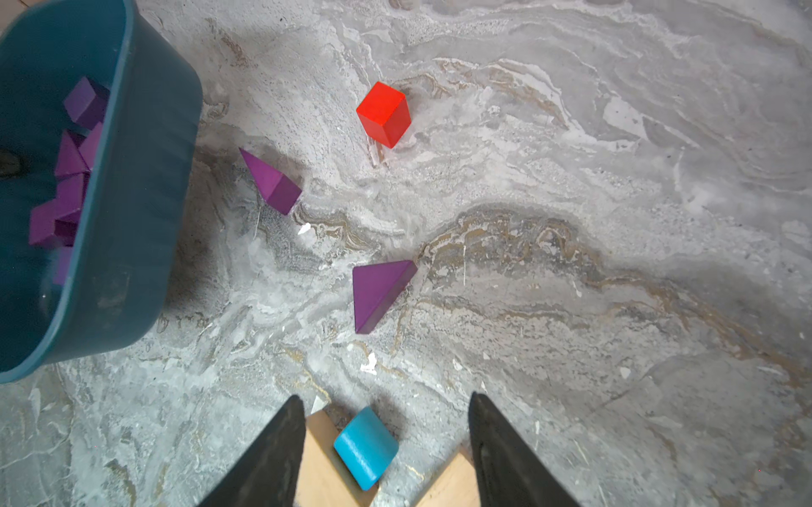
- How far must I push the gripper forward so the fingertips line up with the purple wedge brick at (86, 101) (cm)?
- 19.0 centimetres.
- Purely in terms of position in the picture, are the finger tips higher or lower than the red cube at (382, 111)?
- Lower.
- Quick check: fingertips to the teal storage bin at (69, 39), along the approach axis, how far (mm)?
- 195 millimetres.
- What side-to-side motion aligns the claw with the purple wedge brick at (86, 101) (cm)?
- Left 24.7 centimetres.
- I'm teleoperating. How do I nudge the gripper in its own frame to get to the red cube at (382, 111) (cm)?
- Left 0.8 centimetres, up 7.9 centimetres, forward 18.0 centimetres.
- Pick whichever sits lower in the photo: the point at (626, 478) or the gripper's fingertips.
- The point at (626, 478).
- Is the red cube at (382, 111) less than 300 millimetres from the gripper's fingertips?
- Yes.
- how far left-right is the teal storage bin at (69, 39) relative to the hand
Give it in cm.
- Left 24.7 centimetres.
